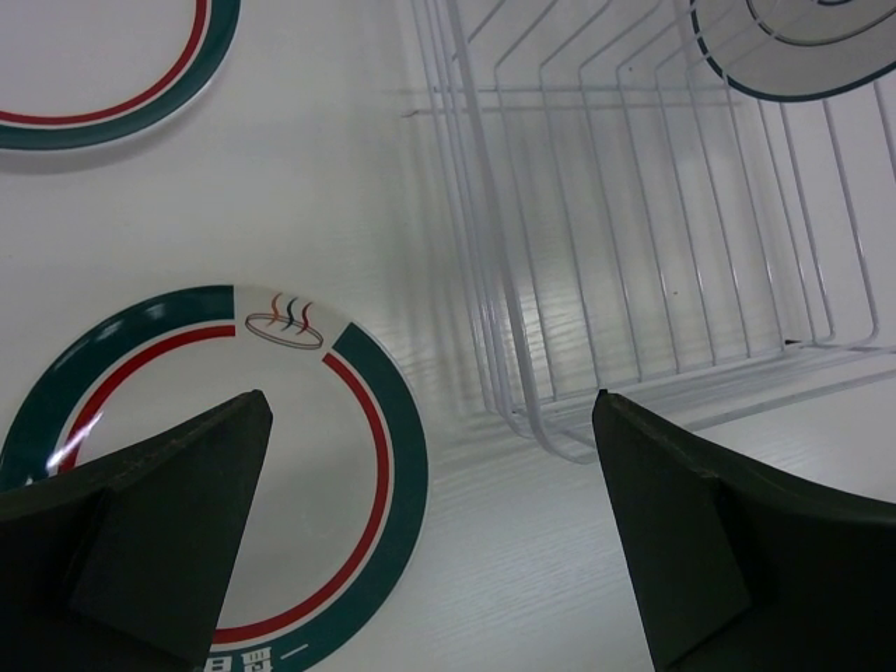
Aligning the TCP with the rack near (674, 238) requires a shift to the right.
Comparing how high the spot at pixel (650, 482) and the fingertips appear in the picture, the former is lower.
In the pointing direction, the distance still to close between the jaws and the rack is 220 millimetres.
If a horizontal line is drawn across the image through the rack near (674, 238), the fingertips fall below it.
